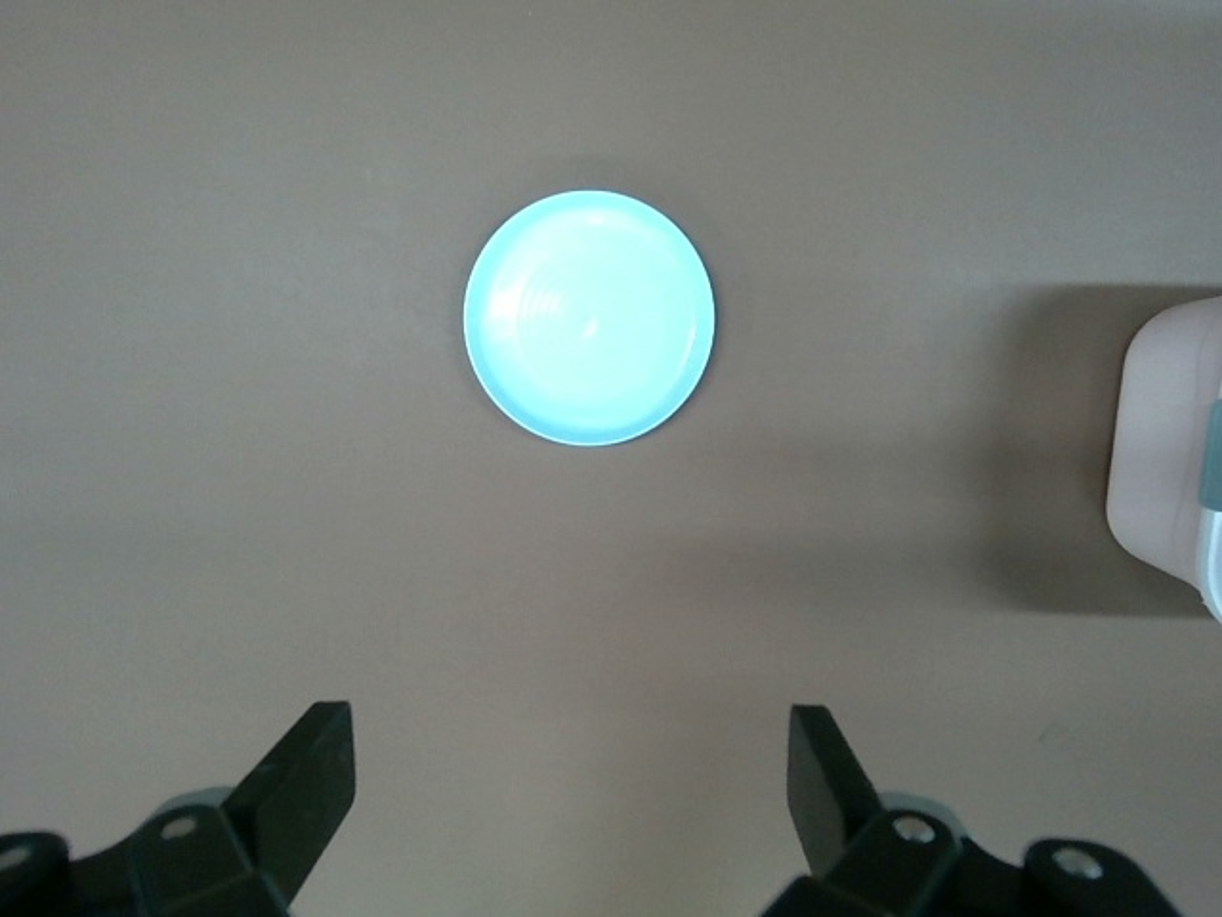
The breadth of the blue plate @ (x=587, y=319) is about 18.5 centimeters.
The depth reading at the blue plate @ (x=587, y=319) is 56.0 centimeters.
